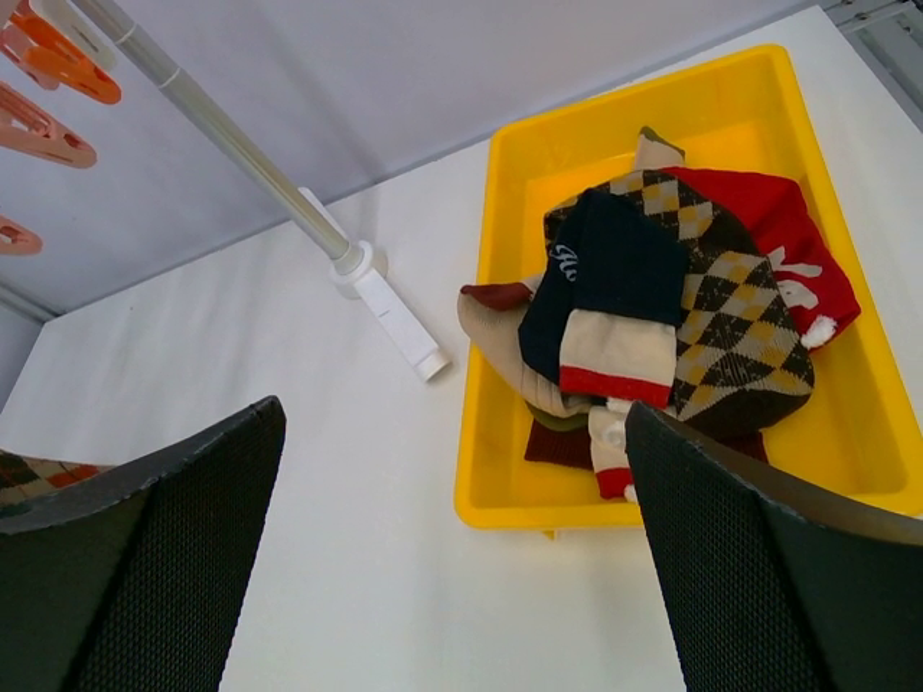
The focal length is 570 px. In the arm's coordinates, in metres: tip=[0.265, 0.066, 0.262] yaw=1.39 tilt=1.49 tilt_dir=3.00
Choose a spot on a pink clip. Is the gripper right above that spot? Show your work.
Pink clip: pixel (49, 136)
Where the gripper would land: (642, 592)
Gap right in the picture ≈ -0.232 m
Gap up in the picture ≈ 0.203 m
Picture right, in the arm's axes = (cos(yaw), sin(yaw)) = (cos(1.39), sin(1.39)) = (0.180, 0.984)
Picture up, in the arm's axes = (-sin(yaw), cos(yaw)) = (-0.984, 0.180)
Move = gap right * picture right + gap up * picture up = -0.232 * (0.180, 0.984) + 0.203 * (-0.984, 0.180) = (-0.242, -0.192) m
Goal = tip + move = (0.265, 0.066) + (-0.242, -0.192) = (0.023, -0.126) m
Length of the move = sqrt((-0.242)^2 + (-0.192)^2) = 0.309 m
Lined up (within 0.02 m)? 0.309 >= 0.02, so no
